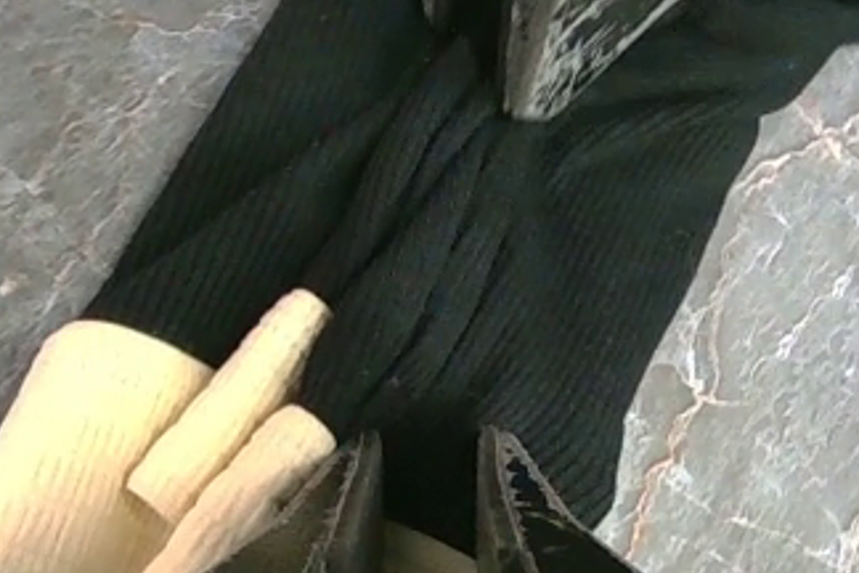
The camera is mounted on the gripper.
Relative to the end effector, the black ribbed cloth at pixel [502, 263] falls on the right.
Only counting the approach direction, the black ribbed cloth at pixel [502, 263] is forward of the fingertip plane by 3.1 cm.
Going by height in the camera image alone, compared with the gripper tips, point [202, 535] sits lower.
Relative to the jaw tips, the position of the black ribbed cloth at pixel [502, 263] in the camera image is higher.
